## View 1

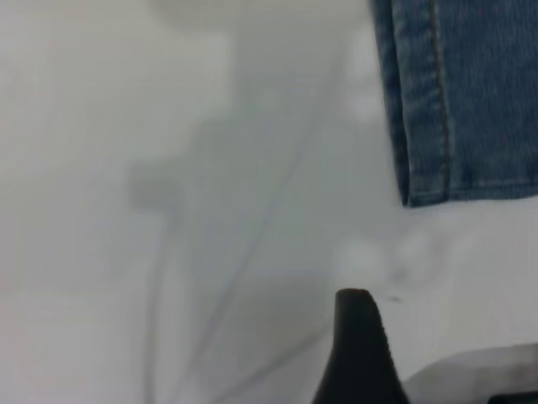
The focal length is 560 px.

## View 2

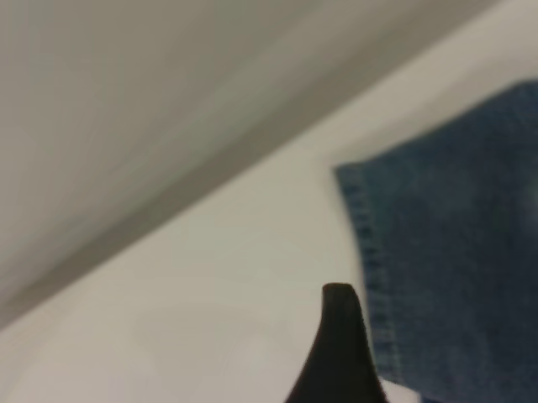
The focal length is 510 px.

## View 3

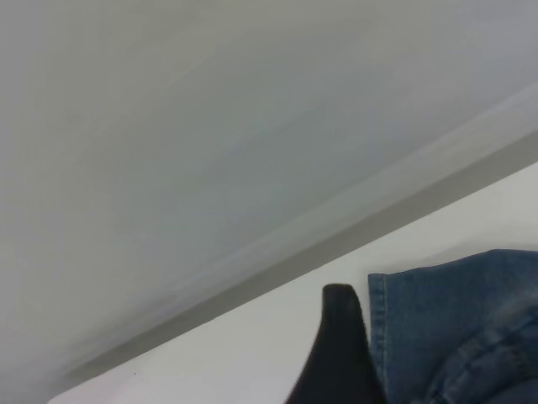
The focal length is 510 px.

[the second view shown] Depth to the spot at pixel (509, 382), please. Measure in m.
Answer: 0.340 metres
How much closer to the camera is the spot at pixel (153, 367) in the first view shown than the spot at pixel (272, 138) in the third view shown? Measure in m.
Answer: 0.158 metres
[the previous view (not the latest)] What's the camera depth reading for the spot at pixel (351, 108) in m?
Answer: 0.381 metres
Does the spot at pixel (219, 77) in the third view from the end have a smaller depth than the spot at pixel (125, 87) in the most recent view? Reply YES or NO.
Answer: YES
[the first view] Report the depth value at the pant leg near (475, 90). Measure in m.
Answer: 0.245 metres
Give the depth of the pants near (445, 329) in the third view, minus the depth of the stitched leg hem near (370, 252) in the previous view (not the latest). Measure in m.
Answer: 0.148 metres
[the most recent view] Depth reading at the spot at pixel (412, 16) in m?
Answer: 0.367 metres
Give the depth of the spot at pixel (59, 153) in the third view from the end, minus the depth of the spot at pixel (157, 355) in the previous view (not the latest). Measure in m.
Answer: -0.201 metres
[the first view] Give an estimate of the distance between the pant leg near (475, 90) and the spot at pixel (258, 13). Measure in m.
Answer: 0.098 metres
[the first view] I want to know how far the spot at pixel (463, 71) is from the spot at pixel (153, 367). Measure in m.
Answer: 0.202 metres
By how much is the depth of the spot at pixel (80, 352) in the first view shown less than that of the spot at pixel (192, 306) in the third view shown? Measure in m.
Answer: 0.384 metres
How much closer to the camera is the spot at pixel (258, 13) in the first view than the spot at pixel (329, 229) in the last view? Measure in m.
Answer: 0.388 metres
